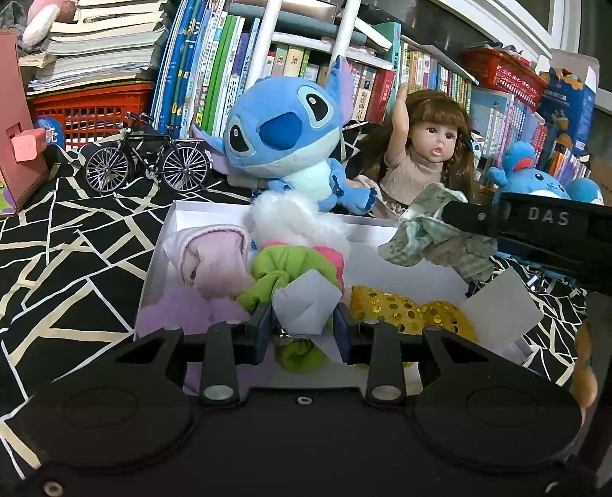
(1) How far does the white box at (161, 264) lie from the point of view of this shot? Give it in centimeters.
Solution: The white box at (161, 264) has a depth from the camera of 19.1cm.
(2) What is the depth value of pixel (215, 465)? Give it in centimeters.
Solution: The depth of pixel (215, 465) is 3.7cm.
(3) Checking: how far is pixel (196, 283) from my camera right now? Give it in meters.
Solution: Looking through the camera, pixel (196, 283) is about 0.167m away.
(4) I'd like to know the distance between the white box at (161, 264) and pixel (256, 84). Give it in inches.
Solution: Measured point to point, the white box at (161, 264) and pixel (256, 84) are 9.3in apart.
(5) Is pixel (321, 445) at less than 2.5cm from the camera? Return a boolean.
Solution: False
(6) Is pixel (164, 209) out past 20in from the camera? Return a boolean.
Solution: False
